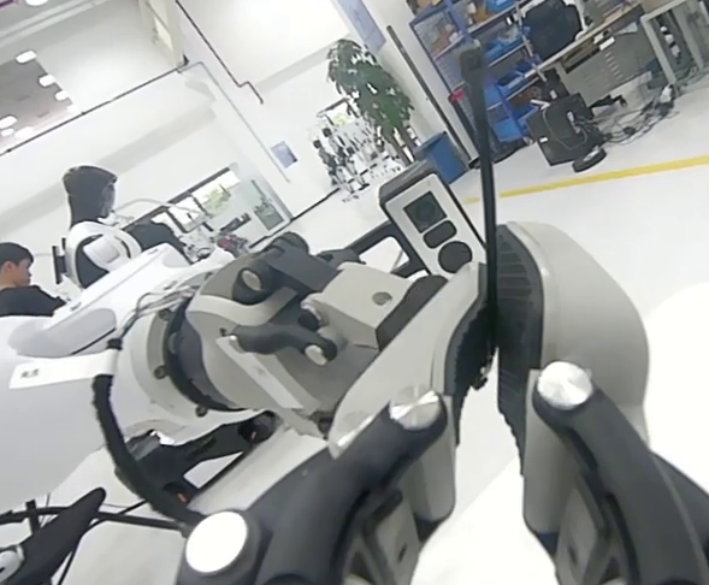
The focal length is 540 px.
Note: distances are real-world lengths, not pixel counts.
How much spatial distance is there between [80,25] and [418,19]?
3.837 meters

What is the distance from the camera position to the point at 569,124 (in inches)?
137.48

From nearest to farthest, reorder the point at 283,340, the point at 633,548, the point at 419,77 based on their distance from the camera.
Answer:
the point at 633,548 → the point at 283,340 → the point at 419,77

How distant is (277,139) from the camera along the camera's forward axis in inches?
254.20

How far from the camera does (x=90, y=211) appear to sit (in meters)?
2.751

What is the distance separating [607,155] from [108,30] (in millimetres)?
5471

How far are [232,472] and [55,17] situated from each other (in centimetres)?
541.7

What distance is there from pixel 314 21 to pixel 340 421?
272.13 inches

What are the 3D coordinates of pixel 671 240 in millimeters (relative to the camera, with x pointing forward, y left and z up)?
(1902, -1263, 207)

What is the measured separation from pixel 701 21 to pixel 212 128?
199.59 inches

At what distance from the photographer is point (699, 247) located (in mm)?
1726

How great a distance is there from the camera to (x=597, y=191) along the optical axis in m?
2.857

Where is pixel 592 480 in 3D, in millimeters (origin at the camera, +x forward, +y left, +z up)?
(70, -33, -26)

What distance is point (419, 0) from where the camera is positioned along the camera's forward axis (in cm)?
425.4

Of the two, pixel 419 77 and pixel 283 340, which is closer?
pixel 283 340

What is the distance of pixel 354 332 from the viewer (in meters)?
0.193

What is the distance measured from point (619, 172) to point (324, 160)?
389.0 centimetres

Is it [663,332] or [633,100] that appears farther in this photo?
[633,100]

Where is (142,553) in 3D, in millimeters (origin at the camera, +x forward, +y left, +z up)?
(2664, 840, -1097)

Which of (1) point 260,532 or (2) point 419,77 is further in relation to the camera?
(2) point 419,77

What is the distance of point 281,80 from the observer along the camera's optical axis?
20.856 feet

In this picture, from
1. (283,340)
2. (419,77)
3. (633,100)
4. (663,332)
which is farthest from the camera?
(419,77)

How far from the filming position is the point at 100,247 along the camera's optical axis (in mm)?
2605
